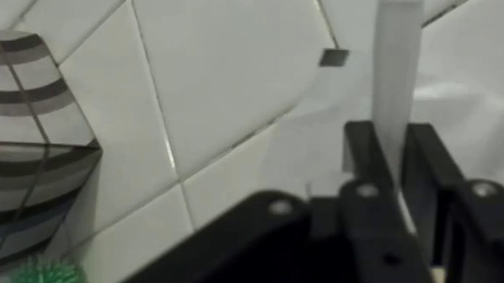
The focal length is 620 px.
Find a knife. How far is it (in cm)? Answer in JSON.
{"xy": [398, 31], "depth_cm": 16.2}
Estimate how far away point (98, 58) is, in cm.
36.9
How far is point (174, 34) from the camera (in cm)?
32.3
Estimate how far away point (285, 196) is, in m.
0.123
